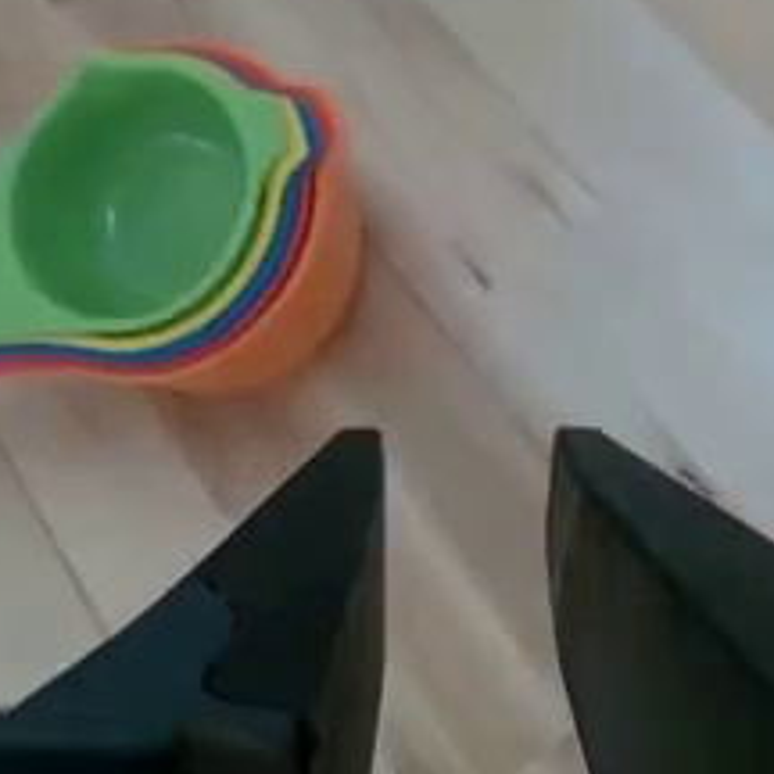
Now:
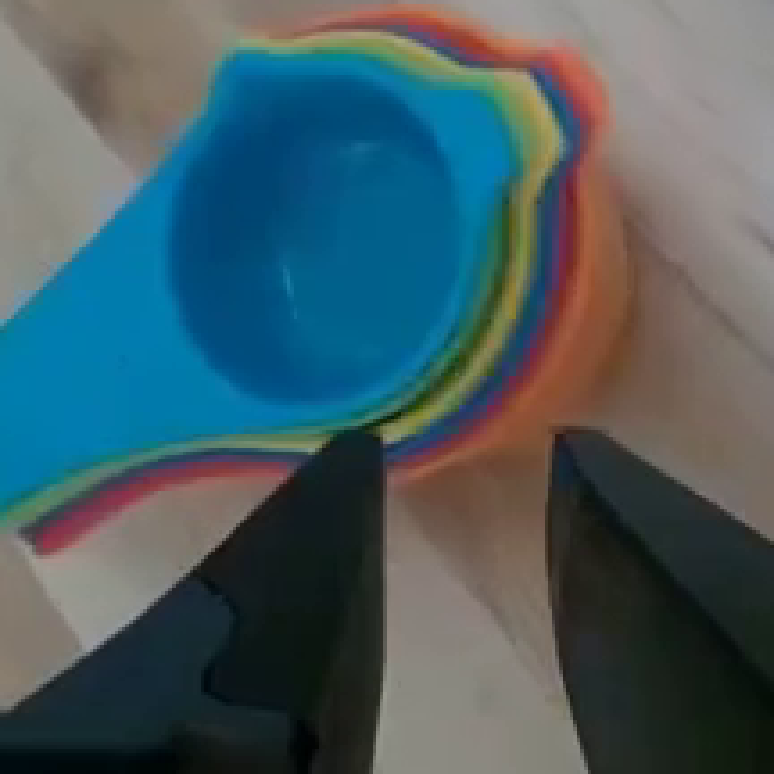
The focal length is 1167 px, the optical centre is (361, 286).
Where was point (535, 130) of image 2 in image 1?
[289, 136]
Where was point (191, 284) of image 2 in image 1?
[30, 224]
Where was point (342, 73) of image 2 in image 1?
[164, 83]
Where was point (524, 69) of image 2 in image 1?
[290, 97]
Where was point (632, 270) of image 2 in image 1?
[366, 268]
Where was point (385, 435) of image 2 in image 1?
[159, 343]
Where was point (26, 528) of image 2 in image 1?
out of view
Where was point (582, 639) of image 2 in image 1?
on the gripper
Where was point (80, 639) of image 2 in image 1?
out of view
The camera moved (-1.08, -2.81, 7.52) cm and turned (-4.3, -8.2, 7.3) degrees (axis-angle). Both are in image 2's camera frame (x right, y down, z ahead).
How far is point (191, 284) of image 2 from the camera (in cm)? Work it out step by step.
Same point in image 1: (30, 224)
Lens distortion: small
Corrected for the turn = (30, 224) rotated by (4.3, 8.2, -7.3) degrees = (192, 170)
Parallax in y = 170 − 284 = -114 px
Pixels from centre = 170 − 286 = -116 px
Depth = (focal length × move down − pixels from centre × move ahead) / parallax = (1167 × (-2.81) − (-116) × 7.52) / (-114) = (-3279.27 − (-872.32)) / (-114) = -2406.95 / (-114) = 21.1 cm
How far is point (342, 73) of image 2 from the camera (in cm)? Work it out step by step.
Same point in image 1: (164, 83)
Lens distortion: small
Corrected for the turn = (164, 83) rotated by (4.3, 8.2, -7.3) degrees = (301, 12)
Parallax in y = 12 − 73 = -61 px
Pixels from centre = 12 − 286 = -274 px
Depth = (focal length × move down − pixels from centre × move ahead) / parallax = (1167 × (-2.81) − (-274) × 7.52) / (-61) = (-3279.27 − (-2060.48)) / (-61) = -1218.79 / (-61) = 20.0 cm
